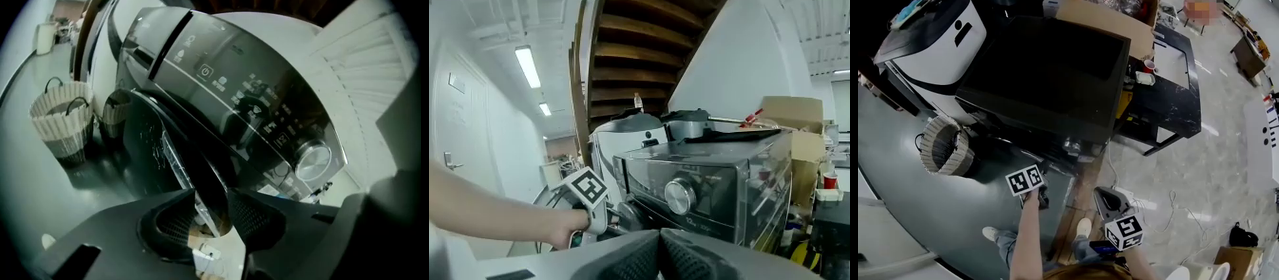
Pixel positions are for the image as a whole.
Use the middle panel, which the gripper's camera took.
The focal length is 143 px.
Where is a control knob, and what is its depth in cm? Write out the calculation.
Location: (681, 195)
Opposite edges: (672, 180), (688, 212)
Size in pixels = sqrt((688 - 672)**2 + (212 - 180)**2) = 36 px
Physical size ~ 6.2 cm
Depth = focal length * physical size / size in pixels = 143 * 6.2 / 36 = 24.6 cm
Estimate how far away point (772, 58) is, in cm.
102.2
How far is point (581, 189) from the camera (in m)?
0.220
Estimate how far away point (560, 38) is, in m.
1.432
